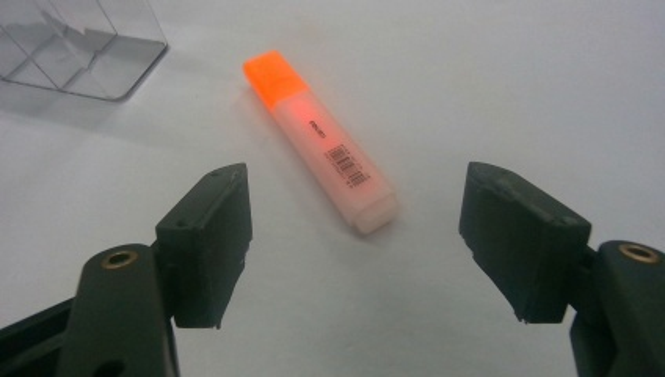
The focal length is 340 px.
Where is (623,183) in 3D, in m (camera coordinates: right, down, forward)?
(0.139, -0.002, 0.161)

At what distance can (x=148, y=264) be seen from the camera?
6.6 cm

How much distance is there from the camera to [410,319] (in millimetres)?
131

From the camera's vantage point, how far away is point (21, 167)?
177 mm

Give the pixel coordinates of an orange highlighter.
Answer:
[322,142]

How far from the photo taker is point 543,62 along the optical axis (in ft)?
0.686

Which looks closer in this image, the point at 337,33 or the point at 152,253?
the point at 152,253

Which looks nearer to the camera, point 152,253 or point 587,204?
point 152,253

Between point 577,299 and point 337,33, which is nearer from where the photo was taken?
point 577,299

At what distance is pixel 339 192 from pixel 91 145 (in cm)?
14.0

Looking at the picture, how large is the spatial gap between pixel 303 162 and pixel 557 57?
0.174m

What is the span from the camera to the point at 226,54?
22.3 centimetres

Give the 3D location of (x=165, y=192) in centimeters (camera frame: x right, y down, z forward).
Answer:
(-8.1, 0.2, 16.6)

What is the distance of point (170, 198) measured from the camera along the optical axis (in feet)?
0.537

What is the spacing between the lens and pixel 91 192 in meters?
0.167

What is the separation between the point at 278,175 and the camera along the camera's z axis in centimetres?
16.9

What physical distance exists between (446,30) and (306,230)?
0.171 m

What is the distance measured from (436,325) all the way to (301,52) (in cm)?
17.8
